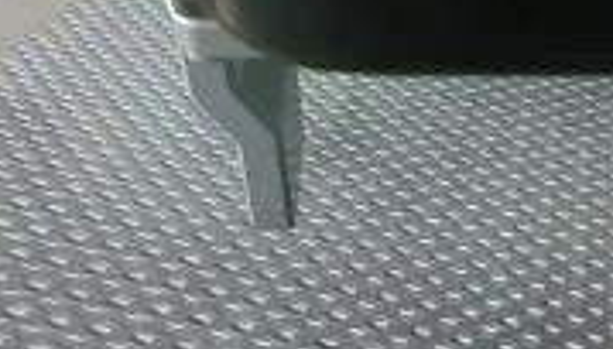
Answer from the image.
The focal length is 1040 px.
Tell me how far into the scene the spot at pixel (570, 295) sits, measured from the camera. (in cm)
About 51.4 cm.
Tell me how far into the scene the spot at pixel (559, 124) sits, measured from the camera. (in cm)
About 66.0 cm.
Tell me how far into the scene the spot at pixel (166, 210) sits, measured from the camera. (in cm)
About 56.1 cm.
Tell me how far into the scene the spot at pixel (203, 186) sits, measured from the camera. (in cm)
About 58.2 cm.
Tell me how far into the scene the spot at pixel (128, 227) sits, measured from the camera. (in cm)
About 55.1 cm.
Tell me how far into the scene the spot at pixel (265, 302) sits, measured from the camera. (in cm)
About 50.1 cm.
